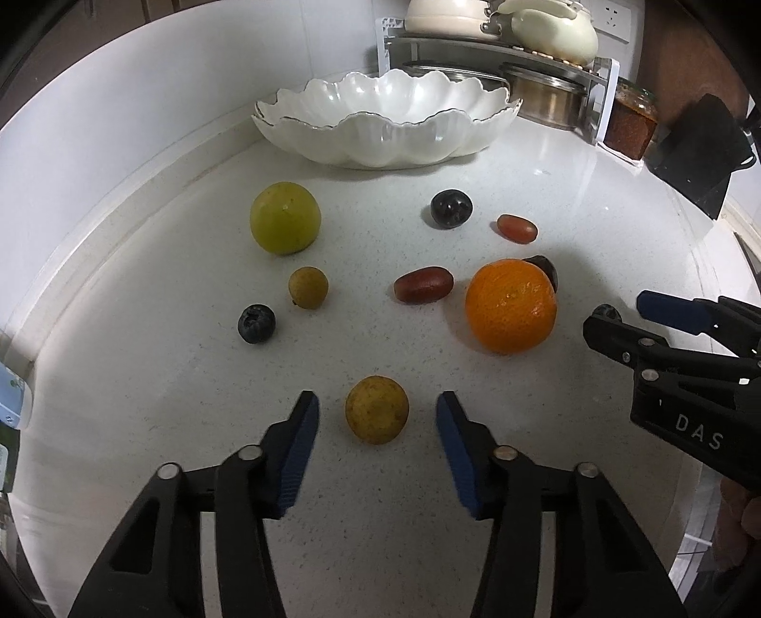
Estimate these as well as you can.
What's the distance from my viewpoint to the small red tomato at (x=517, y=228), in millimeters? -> About 174 mm.
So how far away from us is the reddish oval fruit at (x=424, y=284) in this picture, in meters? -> I'd say 0.149 m.
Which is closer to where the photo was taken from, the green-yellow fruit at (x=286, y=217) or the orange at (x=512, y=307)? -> Closer: the orange
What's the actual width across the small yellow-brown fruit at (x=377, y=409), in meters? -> My estimate is 0.026 m.
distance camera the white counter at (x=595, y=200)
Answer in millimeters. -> The depth is 216 mm.
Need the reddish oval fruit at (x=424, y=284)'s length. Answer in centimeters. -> About 3.3 cm.
